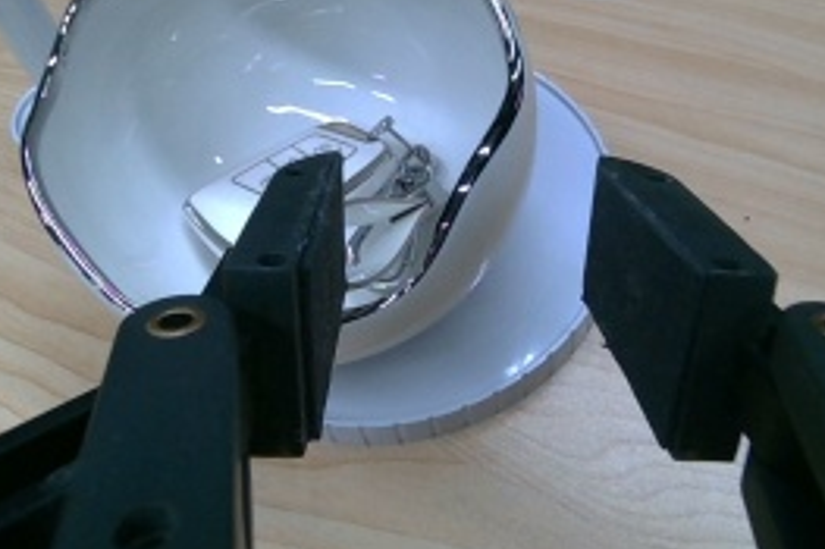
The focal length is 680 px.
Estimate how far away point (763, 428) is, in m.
0.073
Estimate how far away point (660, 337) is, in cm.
8.3
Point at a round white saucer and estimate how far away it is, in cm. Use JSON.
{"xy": [412, 393], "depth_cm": 19.9}
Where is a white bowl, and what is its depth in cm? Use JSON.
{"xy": [299, 14], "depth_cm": 22.1}
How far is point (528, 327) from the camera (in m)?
0.208
